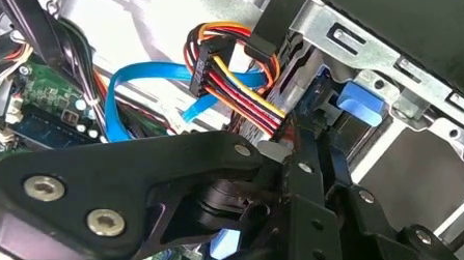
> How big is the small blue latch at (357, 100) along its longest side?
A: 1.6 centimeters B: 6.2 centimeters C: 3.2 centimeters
A
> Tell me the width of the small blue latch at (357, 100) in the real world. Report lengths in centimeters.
1.0 centimeters
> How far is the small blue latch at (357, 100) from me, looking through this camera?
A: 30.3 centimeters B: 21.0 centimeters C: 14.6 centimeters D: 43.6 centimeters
C
